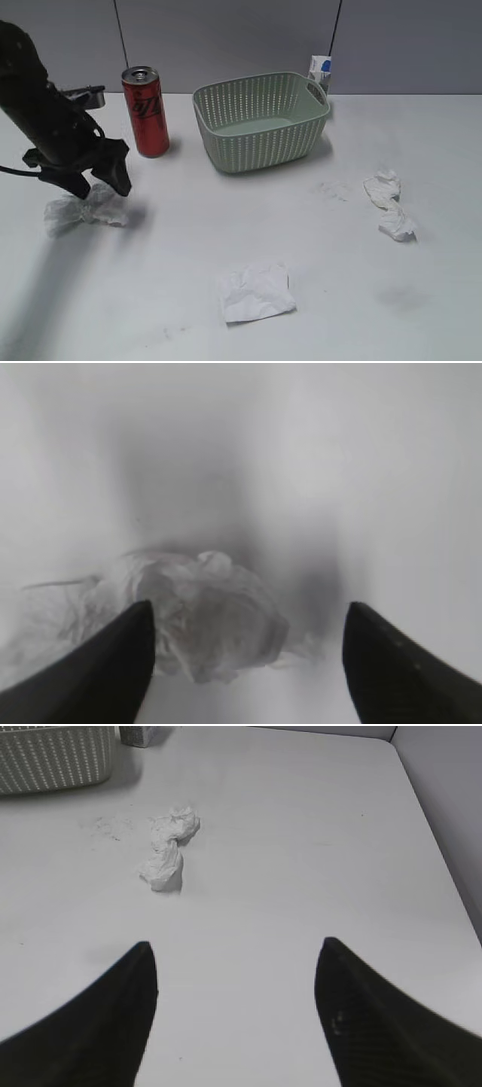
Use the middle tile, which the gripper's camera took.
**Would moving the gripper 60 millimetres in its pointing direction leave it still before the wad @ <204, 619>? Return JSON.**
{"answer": false}

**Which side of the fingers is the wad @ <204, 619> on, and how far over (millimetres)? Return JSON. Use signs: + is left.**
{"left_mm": 18}

